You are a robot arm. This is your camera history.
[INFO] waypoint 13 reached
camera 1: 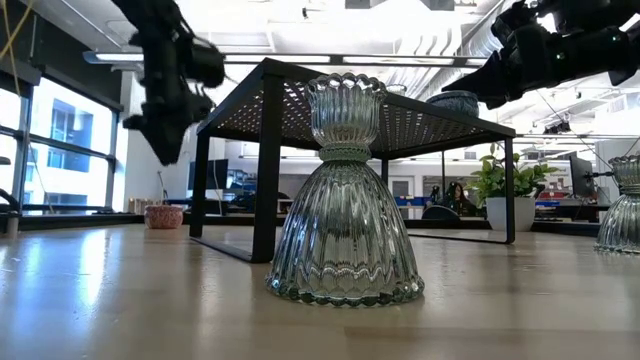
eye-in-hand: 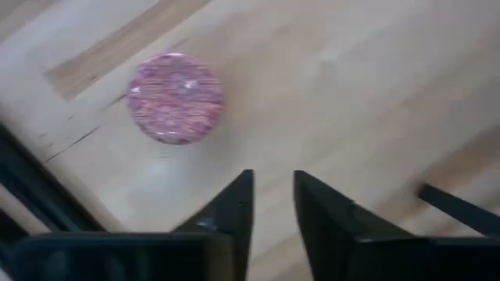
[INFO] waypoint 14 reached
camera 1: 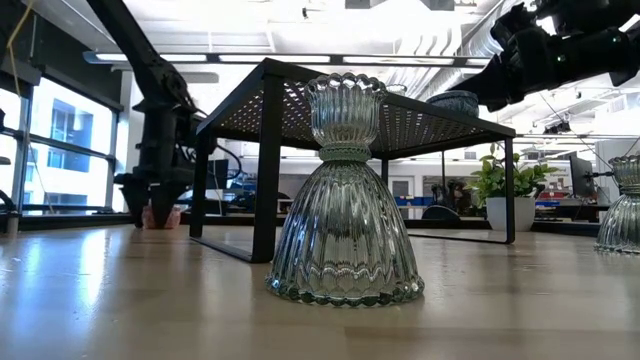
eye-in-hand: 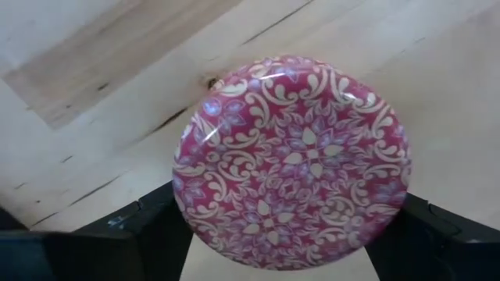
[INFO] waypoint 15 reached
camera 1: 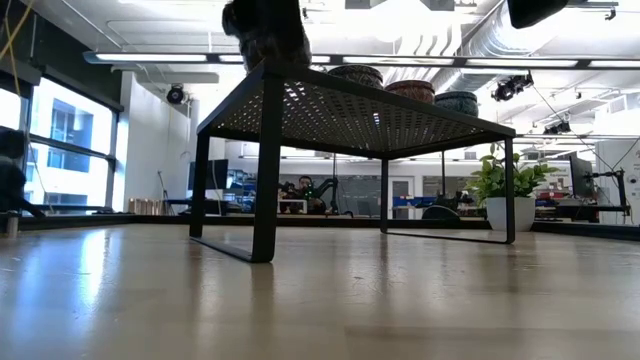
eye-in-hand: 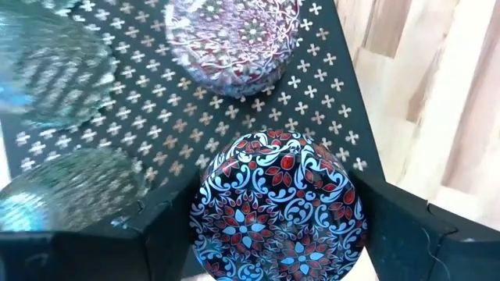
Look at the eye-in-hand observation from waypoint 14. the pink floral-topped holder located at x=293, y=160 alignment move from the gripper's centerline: 1 millimetre to the right; 29 millimetres up
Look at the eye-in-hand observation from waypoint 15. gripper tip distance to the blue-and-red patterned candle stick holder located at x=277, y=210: 29 millimetres
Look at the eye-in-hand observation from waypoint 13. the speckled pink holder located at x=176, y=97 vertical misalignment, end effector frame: 26 millimetres up
